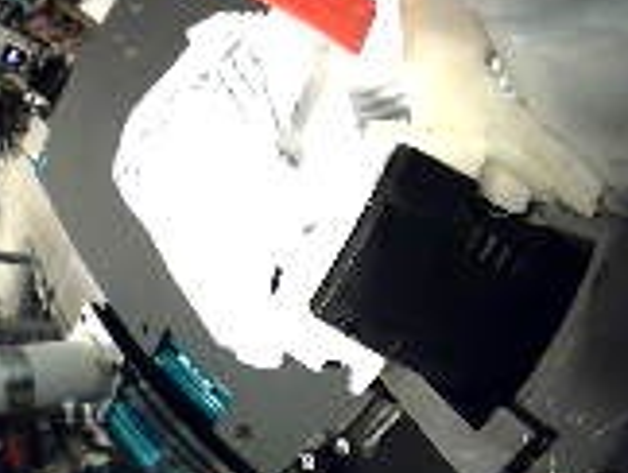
Need depth of pixel (149, 261) from the camera. 0.274 meters.
Compare the depth of pixel (374, 409) and pixel (48, 215); which is closer to the camera? Pixel (374, 409).
Estimate, in the real 3D scene, the distance from pixel (48, 215) to pixel (149, 261). 2.524 meters.
